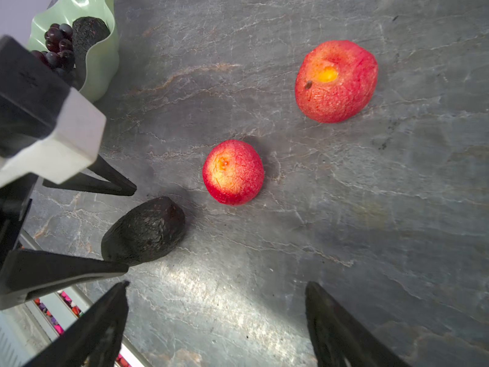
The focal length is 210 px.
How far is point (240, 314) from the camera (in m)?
0.172
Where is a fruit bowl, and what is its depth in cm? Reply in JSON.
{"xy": [99, 55], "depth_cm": 26.1}
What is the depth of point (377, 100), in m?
0.172
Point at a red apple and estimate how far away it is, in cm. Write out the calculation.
Location: (337, 74)
Opposite edges: (301, 65), (370, 99)
Apparent size = √((370 - 301)² + (99 - 65)²) = 77 px
True size ≈ 5.4 cm
Depth = focal length · true size / apparent size = 210 · 5.4 / 77 = 14.7 cm
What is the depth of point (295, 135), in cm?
19.1
